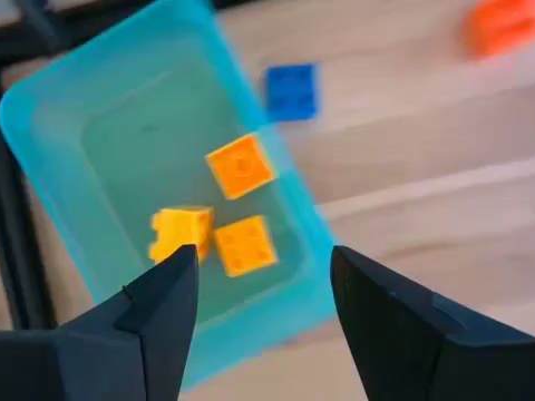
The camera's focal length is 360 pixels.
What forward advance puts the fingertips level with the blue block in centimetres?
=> 13.8 centimeters
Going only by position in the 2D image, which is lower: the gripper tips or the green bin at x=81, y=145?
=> The gripper tips
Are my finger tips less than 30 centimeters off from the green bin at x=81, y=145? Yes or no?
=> Yes
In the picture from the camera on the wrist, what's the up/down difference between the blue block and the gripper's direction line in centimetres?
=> Up: 4.4 centimeters
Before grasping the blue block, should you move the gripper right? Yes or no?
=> Yes
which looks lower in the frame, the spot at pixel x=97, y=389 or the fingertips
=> The spot at pixel x=97, y=389
